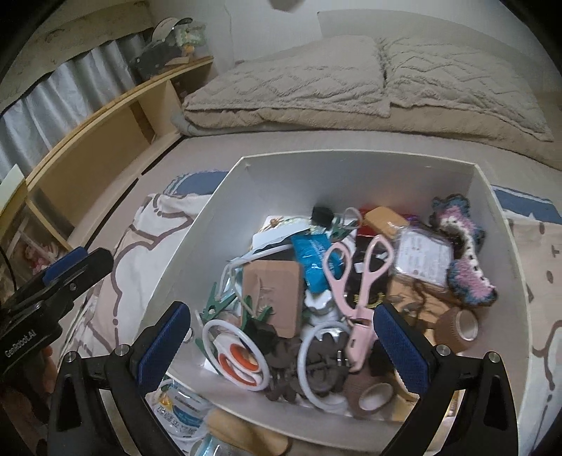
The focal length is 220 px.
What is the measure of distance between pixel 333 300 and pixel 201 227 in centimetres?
15.7

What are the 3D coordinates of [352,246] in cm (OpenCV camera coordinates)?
(9.0, 0.6, 26.9)

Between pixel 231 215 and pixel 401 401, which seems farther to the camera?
pixel 231 215

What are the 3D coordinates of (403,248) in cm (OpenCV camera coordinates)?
(12.7, 0.8, 20.4)

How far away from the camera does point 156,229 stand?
388 mm

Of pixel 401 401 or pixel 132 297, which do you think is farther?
pixel 132 297

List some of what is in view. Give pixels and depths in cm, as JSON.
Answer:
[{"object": "white open box", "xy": [217, 196], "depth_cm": 24.2}, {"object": "blue packet", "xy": [315, 260], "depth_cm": 21.5}, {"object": "brown tape roll", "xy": [459, 330], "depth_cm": 12.0}]

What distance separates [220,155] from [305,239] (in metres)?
0.47

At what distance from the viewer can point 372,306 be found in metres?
0.17

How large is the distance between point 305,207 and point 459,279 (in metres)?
0.23

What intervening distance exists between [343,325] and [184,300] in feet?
0.52

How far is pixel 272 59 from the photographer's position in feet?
1.99

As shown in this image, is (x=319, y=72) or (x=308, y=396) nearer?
(x=308, y=396)

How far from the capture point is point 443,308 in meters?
0.15

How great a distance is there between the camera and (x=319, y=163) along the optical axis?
0.816ft

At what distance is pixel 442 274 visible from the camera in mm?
174

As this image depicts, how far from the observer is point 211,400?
0.10 metres

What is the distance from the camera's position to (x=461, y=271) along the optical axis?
0.14m
